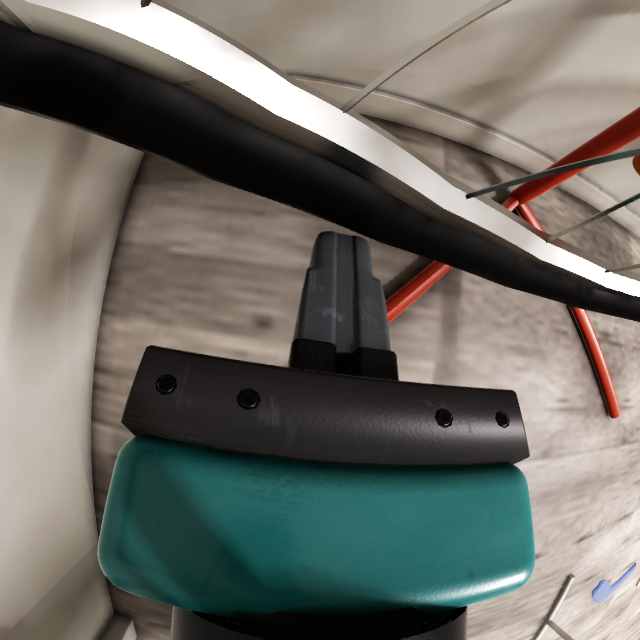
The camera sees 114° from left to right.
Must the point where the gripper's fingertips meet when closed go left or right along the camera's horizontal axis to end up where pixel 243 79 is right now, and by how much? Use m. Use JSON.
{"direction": "left", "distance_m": 0.023}

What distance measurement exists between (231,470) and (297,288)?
465mm

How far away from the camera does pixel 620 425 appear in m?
0.590

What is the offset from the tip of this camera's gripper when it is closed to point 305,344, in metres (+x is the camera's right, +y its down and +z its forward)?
(-0.009, 0.026, -0.050)

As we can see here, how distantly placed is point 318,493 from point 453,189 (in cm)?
10.3

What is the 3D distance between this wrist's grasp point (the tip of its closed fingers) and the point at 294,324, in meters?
0.380

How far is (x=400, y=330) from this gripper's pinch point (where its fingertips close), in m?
0.418

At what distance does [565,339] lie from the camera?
0.573m

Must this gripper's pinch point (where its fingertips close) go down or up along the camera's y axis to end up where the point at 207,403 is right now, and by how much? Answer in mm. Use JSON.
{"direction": "down", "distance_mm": 37}

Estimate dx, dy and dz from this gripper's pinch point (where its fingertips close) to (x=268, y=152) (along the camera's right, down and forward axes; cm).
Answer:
(-2.0, -2.5, -5.1)

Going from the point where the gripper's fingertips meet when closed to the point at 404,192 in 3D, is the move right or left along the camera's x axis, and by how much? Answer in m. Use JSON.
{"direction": "right", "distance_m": 0.022}

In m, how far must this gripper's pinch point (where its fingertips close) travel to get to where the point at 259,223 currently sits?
0.420

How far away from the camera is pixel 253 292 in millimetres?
502

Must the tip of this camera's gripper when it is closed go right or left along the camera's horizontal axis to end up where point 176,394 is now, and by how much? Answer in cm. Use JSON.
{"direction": "left", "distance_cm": 3.5}

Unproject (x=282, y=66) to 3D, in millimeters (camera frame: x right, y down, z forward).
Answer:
(-68, -456, 449)

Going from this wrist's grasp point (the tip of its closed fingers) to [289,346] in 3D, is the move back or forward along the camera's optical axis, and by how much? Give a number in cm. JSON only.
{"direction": "forward", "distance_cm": 37.2}

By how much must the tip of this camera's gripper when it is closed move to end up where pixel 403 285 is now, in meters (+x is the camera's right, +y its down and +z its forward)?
(0.137, -0.038, 0.403)

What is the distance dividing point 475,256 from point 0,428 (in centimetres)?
47.9

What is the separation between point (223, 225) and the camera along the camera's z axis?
504 millimetres

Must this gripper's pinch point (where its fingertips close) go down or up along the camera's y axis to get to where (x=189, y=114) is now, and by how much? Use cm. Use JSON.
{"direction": "up", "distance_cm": 2.9}
